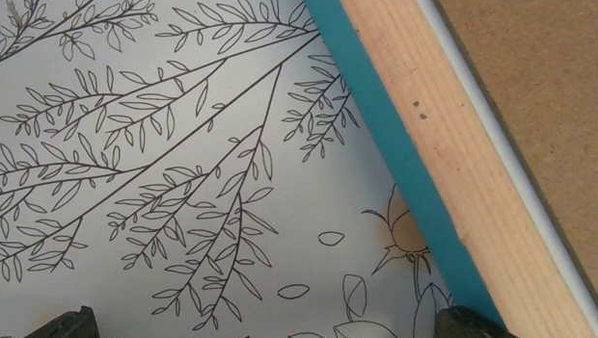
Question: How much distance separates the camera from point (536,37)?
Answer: about 4.4 inches

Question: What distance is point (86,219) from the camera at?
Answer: about 3.8 inches

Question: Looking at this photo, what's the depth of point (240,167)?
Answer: about 4.0 inches

